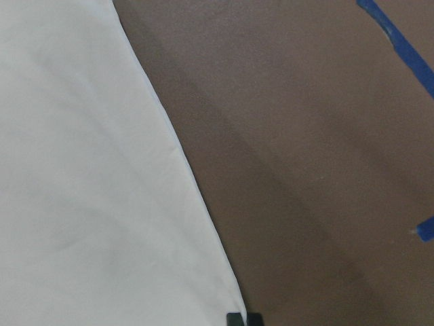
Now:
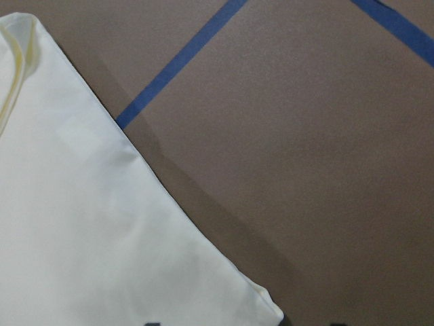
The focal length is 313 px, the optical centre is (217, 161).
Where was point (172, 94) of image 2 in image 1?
out of view
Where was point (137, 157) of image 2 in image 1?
out of view
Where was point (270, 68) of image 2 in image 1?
out of view
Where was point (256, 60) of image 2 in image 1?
out of view
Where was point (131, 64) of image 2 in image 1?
out of view
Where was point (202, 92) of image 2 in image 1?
out of view
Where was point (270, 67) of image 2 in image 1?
out of view
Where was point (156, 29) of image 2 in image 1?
out of view
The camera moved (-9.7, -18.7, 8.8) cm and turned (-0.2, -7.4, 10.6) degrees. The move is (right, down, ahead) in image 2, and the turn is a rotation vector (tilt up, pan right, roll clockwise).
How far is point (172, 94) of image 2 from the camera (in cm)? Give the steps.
Match in image 1: out of view, so can't triangulate
Depth by eye ≈ 20.1 cm
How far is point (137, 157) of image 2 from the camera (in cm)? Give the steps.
Match in image 1: out of view, so can't triangulate
Depth by eye ≈ 19.4 cm
